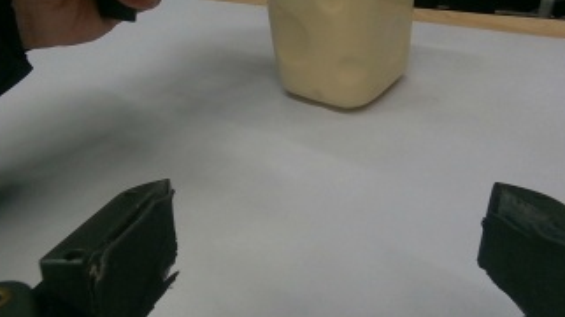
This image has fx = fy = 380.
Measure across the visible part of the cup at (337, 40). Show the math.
True size ~ 9.9 cm
Endpoints: (272, 40), (409, 40)
Size in the image = 409 - 272 = 137 px
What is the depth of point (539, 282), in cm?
7.7
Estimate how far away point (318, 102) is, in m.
0.296
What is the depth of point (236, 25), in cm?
45.7
